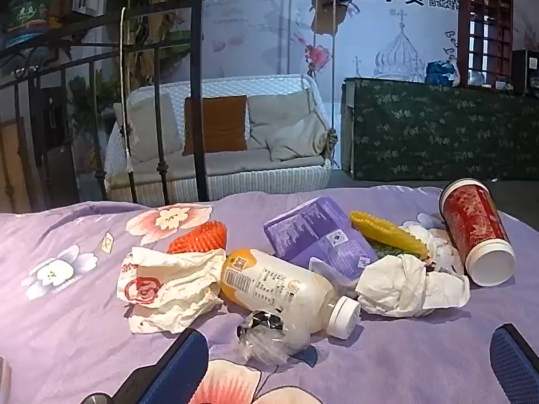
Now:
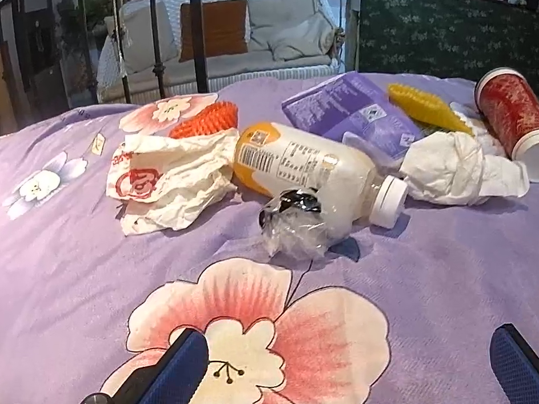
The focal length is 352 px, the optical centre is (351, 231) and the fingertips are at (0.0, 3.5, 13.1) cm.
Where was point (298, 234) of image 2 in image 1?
[265, 346]
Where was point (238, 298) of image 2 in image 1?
[219, 391]
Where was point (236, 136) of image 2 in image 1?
[223, 257]
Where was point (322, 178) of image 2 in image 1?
[287, 301]
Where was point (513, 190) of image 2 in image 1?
[454, 302]
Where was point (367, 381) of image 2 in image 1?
out of view
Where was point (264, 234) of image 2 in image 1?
[241, 343]
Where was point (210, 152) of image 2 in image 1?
[202, 269]
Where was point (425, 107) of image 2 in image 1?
[380, 231]
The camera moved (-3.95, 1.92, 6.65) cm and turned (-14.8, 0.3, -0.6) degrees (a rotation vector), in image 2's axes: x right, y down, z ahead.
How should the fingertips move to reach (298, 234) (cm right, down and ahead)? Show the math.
In image 1: (265, 346)
Lens distortion: too large to triangulate
Estimated depth ≈ 22.4 cm
Right of the camera = (x − centre x) × depth / focal length = (298 − 351) × 22.4 / 352 = -3.4 cm
Down from the camera = (y − centre y) × depth / focal length = (234 − 231) × 22.4 / 352 = 0.2 cm
Offset = (right, down, depth) − fingertips = (-3.4, 0.2, 22.4) − (0.0, 3.5, 13.1) = (-3.4, -3.3, 9.3) cm
Between the fingers? no
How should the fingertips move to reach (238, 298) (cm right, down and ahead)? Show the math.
In image 1: (219, 391)
Lens distortion: too large to triangulate
Estimated depth ≈ 20.2 cm
Right of the camera ≈ -6.8 cm
Down from the camera ≈ 4.0 cm
Offset = (right, down, depth) − fingertips = (-6.8, 4.0, 20.2) − (0.0, 3.5, 13.1) = (-6.8, 0.5, 7.1) cm
Between the fingers? no
